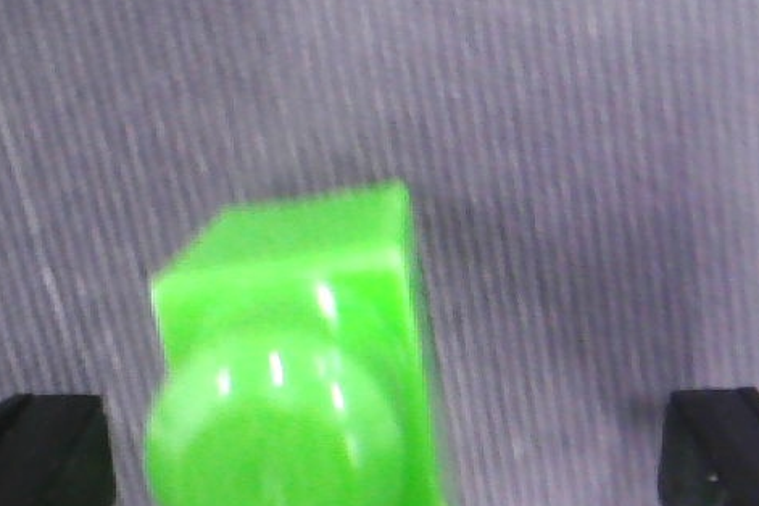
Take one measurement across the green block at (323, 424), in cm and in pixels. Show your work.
True size ≈ 3.0 cm
Endpoints: (146, 448), (429, 410)
Size in the image = √((429 - 146)² + (448 - 410)²) = 286 px
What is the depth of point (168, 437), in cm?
7.4
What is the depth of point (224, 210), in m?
0.117
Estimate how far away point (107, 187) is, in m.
0.116
